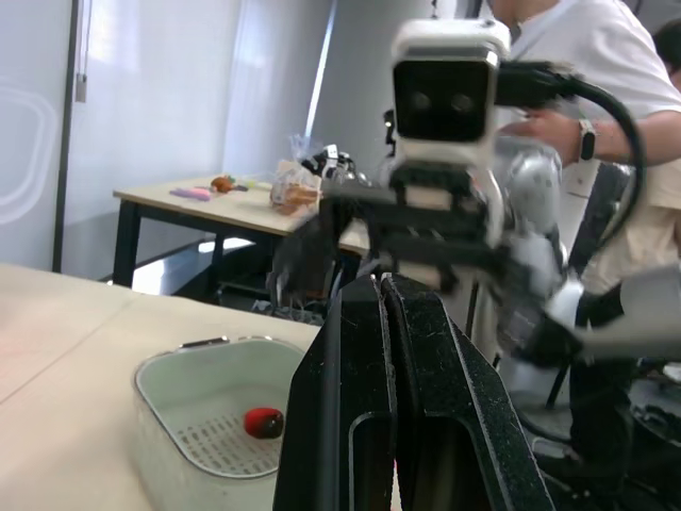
Let me check the distance from the colander at pixel <213, 430> to the loose cherry at pixel <263, 424>. I need it in millimeters. Roughly is fine. Format: JSON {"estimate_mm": 41}
Would you say the loose cherry at pixel <263, 424> lies more than 180 mm from where the camera is? Format: JSON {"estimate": true}
How far do you reckon the spot at pixel <251, 434> is from the spot at pixel <380, 362>? I need it in millimeters. Roughly is fine. Format: JSON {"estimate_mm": 333}
Say whether the spot at pixel <129, 225> is located less than 600 mm from the camera that shot this. Format: JSON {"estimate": false}
Range to the colander at pixel <213, 430>? I need it in millimeters. Roughly is fine. Format: JSON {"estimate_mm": 348}
Is the spot at pixel <153, 460> less than 200 mm away from where the picture was taken? Format: JSON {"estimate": false}
